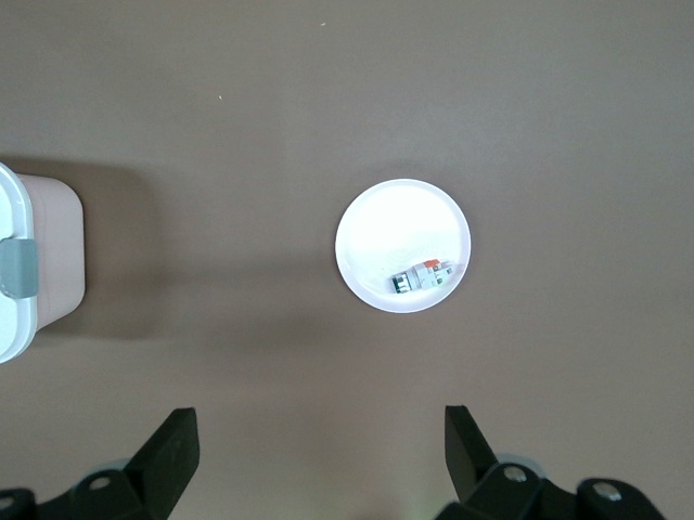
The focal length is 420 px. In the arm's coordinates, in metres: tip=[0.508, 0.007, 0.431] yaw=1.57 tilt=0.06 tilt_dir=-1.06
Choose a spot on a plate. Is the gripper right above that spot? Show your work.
Plate: pixel (403, 222)
Spot straight below the gripper: (354, 259)
Error right in the picture ~ 0.068 m
Error up in the picture ~ 0.051 m
Picture right, in the arm's axes = (cos(yaw), sin(yaw)) = (cos(1.57), sin(1.57)) = (0.001, 1.000)
Picture up, in the arm's axes = (-sin(yaw), cos(yaw)) = (-1.000, 0.001)
Move = error right * picture right + error up * picture up = 0.068 * (0.001, 1.000) + 0.051 * (-1.000, 0.001) = (-0.051, 0.068) m
Goal = tip + move = (0.508, 0.007) + (-0.051, 0.068) = (0.457, 0.075) m
Distance to move = sqrt((-0.051)**2 + 0.068**2) = 0.085 m
Lined up (within 0.02 m)? 0.085 >= 0.02, so no
